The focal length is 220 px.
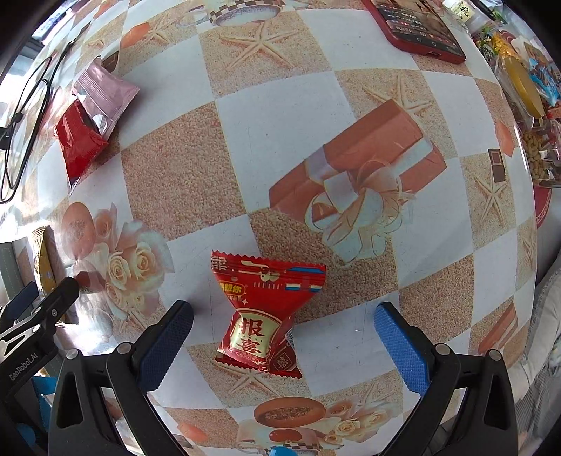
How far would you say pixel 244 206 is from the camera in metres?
0.103

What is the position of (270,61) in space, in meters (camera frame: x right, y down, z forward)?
(-0.007, -0.098, 0.090)

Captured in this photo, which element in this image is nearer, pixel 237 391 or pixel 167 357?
pixel 167 357

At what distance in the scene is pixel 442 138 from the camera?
0.312 feet

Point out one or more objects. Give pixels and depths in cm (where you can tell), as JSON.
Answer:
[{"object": "red phone", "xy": [417, 29]}, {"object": "red candy", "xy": [262, 316], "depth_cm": 8.6}]

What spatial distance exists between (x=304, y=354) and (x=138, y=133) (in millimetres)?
166

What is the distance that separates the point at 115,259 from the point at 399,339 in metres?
0.163

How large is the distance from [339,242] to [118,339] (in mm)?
175

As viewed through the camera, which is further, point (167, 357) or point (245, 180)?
point (245, 180)

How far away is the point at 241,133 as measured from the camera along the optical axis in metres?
0.097

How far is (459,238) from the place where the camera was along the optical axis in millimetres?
105

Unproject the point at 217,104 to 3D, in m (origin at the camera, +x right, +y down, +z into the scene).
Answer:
(-0.034, -0.071, 0.094)

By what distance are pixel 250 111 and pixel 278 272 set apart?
8.0cm

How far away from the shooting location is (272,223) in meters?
0.105

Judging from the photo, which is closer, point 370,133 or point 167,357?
point 167,357

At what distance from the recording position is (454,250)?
0.106 m

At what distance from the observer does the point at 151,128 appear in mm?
96

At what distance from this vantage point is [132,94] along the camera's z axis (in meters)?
0.084
